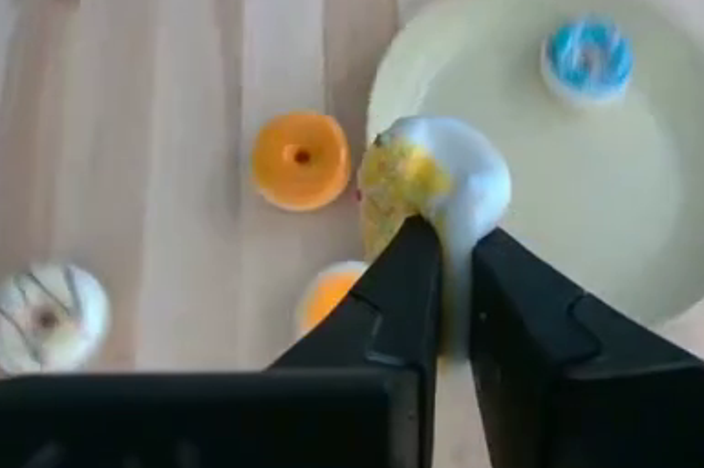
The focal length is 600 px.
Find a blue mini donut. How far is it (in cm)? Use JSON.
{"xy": [589, 57], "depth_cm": 30.7}
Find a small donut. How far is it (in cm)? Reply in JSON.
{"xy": [434, 180], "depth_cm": 9.8}
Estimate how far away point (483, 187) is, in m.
0.097
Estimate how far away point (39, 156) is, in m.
0.289
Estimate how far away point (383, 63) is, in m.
0.308
